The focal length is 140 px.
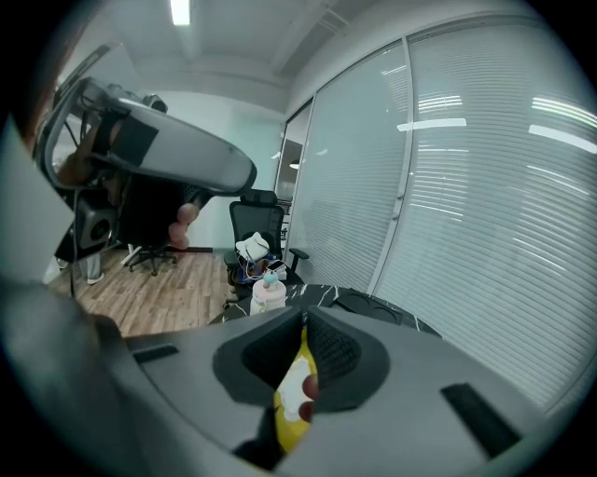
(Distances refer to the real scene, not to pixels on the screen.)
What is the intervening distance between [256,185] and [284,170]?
1.684ft

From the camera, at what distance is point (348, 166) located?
828 mm

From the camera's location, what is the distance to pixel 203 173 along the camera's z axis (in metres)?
0.058

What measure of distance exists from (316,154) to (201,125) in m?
1.869

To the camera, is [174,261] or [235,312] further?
[174,261]

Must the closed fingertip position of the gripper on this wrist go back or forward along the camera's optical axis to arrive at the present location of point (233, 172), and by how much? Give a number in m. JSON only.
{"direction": "back", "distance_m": 0.038}

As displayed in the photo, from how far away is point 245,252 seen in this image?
1.010m

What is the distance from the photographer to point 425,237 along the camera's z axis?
44.9 cm

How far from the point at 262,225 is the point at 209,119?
1.912 metres

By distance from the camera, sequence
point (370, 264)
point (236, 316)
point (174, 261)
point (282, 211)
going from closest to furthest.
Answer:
point (236, 316) < point (370, 264) < point (282, 211) < point (174, 261)

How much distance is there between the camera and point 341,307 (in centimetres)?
38.1

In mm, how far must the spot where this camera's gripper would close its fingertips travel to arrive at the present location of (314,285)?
516

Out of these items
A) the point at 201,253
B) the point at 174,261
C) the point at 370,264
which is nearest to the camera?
the point at 370,264

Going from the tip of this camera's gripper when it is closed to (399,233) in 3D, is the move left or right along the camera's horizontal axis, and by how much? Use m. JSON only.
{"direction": "right", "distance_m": 0.440}

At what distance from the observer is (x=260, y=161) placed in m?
1.978

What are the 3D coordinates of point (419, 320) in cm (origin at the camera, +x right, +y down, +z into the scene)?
(46.4, 33.4, 40.9)

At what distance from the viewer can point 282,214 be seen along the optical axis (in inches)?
54.70

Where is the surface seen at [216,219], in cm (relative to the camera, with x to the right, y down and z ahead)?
(-128.8, -26.6, 192.2)

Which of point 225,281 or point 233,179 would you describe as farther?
point 225,281

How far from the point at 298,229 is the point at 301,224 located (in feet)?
0.265

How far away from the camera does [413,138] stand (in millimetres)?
458

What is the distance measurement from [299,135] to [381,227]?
205.1cm

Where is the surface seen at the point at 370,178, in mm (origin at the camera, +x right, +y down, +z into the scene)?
(375, -321, 690)

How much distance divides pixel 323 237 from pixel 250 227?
659mm

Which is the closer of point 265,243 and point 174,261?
point 265,243

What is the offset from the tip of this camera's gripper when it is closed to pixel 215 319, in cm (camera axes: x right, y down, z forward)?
(-23.1, 17.4, 21.3)

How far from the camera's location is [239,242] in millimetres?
1046
